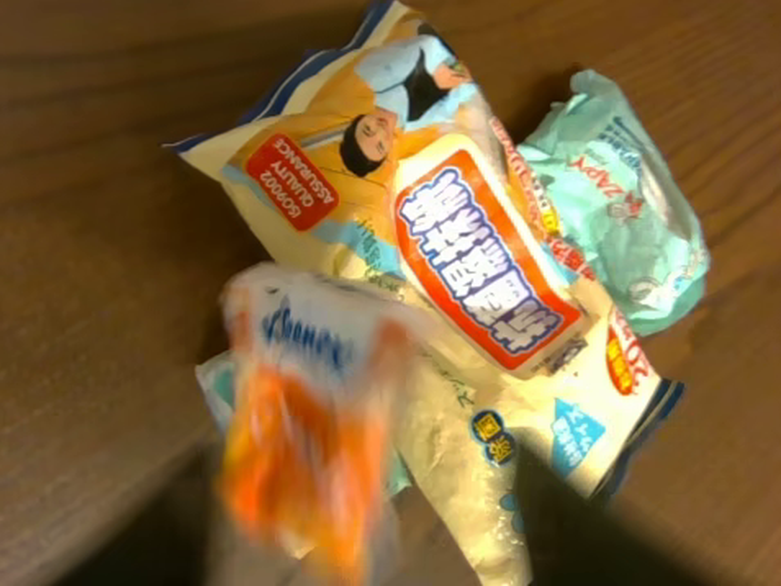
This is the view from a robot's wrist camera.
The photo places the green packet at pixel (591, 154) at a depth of 25cm.
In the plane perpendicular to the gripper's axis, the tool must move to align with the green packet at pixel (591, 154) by 11cm to the right and 3cm up.
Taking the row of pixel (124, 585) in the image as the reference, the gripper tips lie above it.
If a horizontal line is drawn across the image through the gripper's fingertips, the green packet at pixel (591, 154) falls above it.
